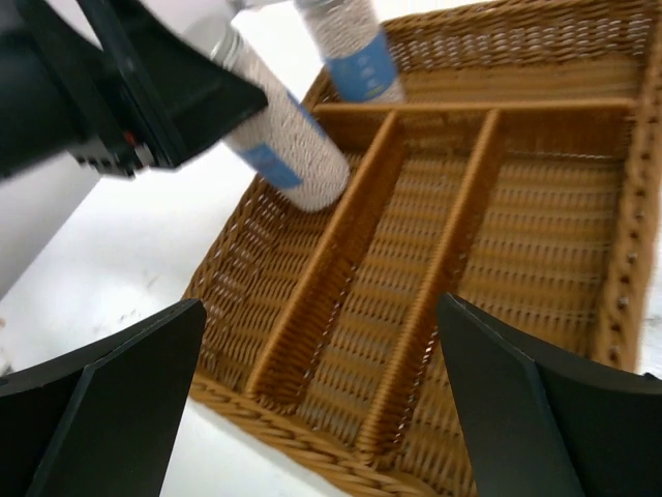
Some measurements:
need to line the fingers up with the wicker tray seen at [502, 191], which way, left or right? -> right
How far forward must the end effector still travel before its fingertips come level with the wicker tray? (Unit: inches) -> around 6.3 inches
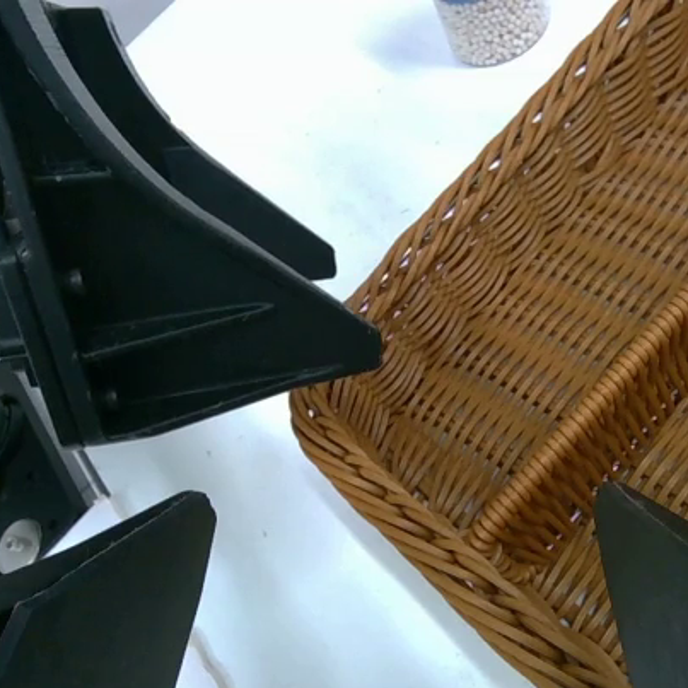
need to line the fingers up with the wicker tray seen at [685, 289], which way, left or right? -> right
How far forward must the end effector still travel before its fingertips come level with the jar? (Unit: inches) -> around 12.2 inches
